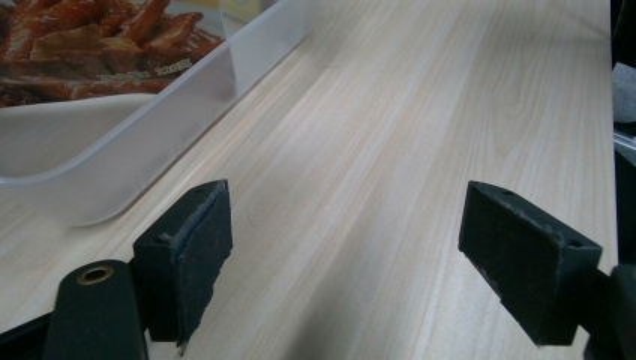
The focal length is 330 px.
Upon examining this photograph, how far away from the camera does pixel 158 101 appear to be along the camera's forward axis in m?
0.132

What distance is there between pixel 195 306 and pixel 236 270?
7.8cm

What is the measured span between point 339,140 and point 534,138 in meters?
0.132

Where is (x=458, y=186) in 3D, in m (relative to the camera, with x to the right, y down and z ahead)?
(0.081, 0.004, 0.187)

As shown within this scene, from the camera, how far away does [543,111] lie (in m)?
0.232

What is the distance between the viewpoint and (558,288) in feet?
0.213

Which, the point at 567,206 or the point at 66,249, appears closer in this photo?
the point at 66,249

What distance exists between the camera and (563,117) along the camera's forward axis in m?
0.231

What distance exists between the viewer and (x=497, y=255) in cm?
8.1

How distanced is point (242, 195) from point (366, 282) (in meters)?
0.076

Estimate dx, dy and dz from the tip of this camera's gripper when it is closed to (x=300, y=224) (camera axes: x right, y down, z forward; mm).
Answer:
(-18, 15, 51)

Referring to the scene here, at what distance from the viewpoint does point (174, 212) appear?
0.074 metres

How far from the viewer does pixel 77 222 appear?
14.2cm

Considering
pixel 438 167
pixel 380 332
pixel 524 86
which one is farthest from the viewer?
pixel 524 86

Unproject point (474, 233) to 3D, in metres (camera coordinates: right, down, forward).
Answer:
(0.043, 0.015, 0.090)

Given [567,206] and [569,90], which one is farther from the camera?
[569,90]

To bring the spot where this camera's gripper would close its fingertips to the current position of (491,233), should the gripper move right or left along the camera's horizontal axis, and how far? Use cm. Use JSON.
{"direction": "right", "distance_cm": 3.5}

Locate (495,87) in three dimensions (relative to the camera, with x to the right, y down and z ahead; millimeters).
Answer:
(132, -69, 241)

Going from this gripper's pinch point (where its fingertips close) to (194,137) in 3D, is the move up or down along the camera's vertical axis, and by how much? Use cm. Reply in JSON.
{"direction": "up", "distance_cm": 3.1}

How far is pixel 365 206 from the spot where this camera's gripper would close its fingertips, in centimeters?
6.3

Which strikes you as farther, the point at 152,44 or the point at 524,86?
the point at 524,86

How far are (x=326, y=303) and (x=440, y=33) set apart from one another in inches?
9.58

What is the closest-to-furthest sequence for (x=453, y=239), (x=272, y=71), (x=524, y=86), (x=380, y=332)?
(x=380, y=332)
(x=453, y=239)
(x=272, y=71)
(x=524, y=86)

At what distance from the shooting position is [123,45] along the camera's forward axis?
0.143m

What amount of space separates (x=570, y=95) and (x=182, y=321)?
30.0 centimetres

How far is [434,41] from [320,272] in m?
0.217

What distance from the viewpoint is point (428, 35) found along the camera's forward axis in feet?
0.890
